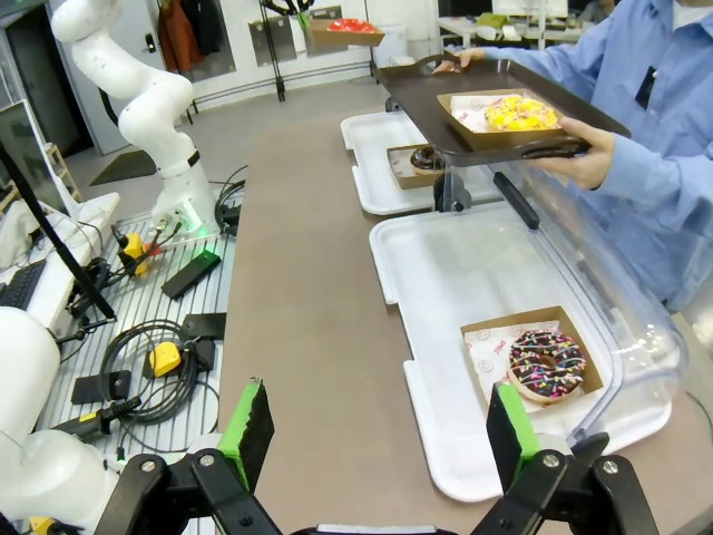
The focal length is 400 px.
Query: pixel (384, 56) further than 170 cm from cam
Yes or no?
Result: Yes
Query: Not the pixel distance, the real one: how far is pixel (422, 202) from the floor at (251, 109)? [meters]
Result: Looks like 3.542 m.
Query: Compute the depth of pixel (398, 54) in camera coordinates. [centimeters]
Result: Close to 373.6 cm.
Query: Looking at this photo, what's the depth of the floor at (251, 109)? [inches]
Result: Around 145.1 in.
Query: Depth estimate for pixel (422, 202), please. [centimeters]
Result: Close to 70.9 cm.
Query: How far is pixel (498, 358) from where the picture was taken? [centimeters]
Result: Somewhere near 46.8 cm.
